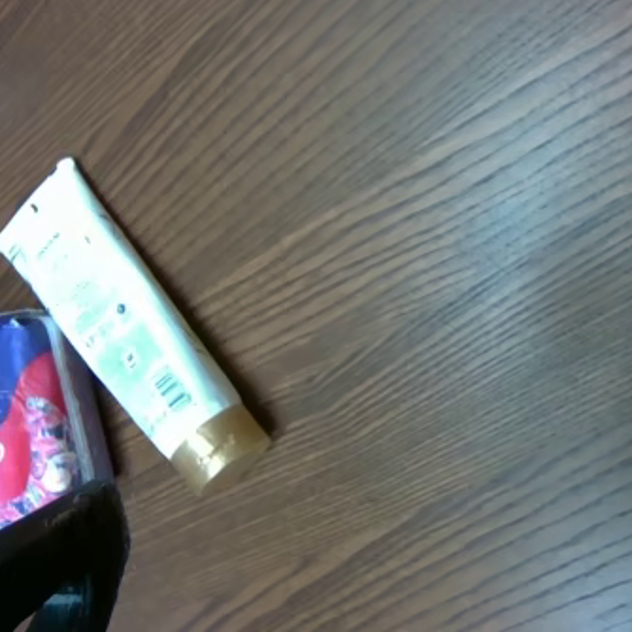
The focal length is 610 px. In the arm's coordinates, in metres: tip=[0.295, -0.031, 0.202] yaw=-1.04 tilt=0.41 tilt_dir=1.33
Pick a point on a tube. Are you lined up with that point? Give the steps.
Tube: at (61, 242)
Where the gripper would land: (535, 303)
Offset right in the image: about -0.274 m
Offset up in the image: about 0.023 m
Image right, in the arm's axes = (cos(yaw), sin(yaw)) = (cos(-1.04), sin(-1.04)) = (0.506, -0.862)
Image up, in the arm's axes = (-sin(yaw), cos(yaw)) = (0.862, 0.506)
Move = offset right * image right + offset up * image up = -0.274 * (0.506, -0.862) + 0.023 * (0.862, 0.506) = (-0.119, 0.248) m
New position = tip + move = (0.295, -0.031) + (-0.119, 0.248) = (0.176, 0.217) m
Distance to move = sqrt((-0.119)^2 + 0.248^2) = 0.275 m
Lined up (within 0.02 m)? 0.275 >= 0.02, so no
